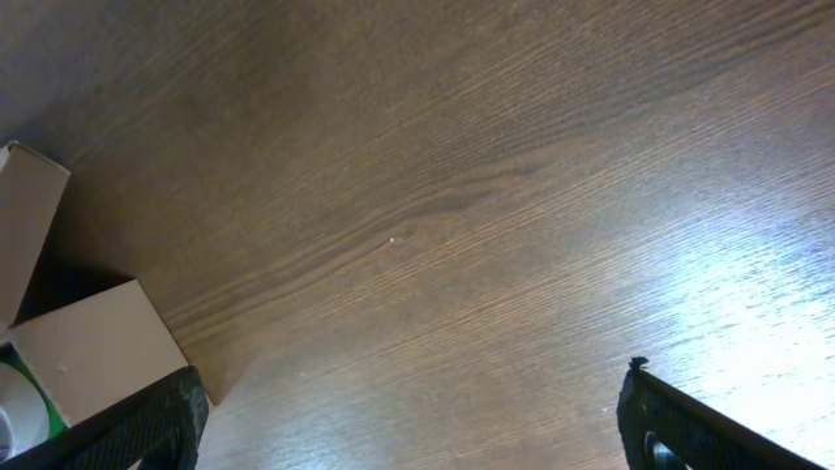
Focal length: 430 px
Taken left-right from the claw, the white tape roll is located 30.6 cm left.
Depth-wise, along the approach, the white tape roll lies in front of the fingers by 16.5 cm.
